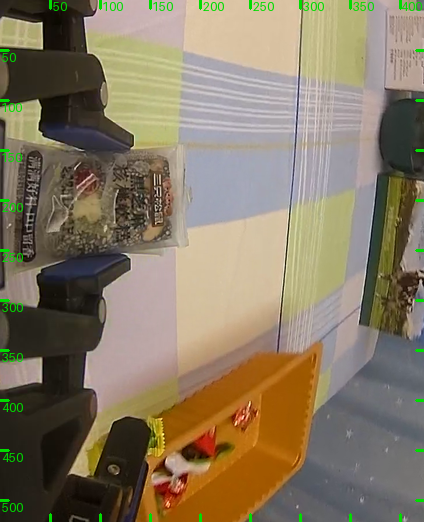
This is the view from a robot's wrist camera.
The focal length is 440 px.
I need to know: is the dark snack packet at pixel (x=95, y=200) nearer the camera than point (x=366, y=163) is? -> yes
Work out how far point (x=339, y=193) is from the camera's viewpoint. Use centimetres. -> 57.5 centimetres
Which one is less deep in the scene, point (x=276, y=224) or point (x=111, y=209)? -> point (x=111, y=209)
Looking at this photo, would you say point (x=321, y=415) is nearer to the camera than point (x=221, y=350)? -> no
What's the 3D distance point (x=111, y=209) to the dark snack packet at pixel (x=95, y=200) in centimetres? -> 0.7 centimetres
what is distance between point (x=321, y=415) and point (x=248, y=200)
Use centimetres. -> 77.1 centimetres
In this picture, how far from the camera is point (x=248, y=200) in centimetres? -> 43.5 centimetres
